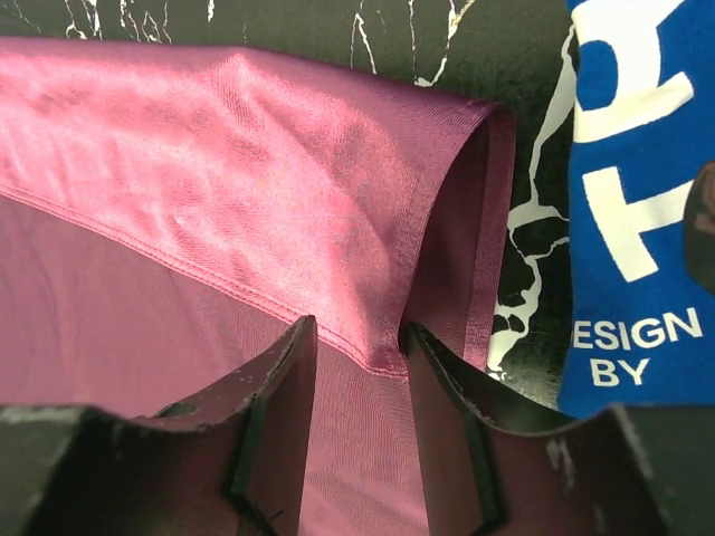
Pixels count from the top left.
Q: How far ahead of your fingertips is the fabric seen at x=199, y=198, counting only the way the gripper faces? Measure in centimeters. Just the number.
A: 6.6
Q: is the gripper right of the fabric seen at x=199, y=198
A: yes
